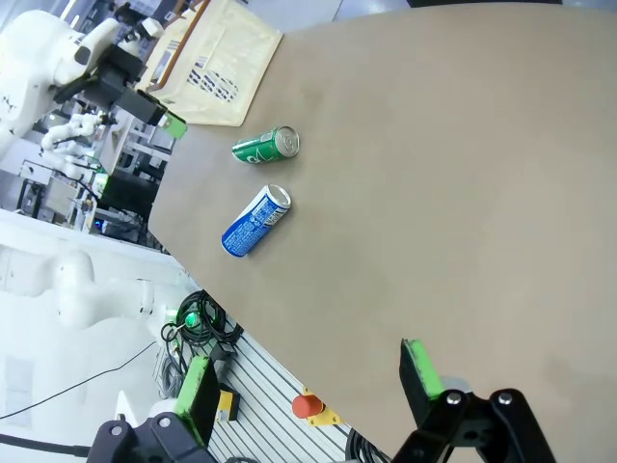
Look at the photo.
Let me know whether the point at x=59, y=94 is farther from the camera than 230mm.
yes
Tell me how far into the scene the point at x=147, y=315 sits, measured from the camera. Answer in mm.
855mm
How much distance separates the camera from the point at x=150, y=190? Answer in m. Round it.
2.67m
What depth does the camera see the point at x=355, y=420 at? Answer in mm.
386mm
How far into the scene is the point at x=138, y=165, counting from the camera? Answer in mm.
3094mm
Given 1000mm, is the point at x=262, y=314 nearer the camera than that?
yes
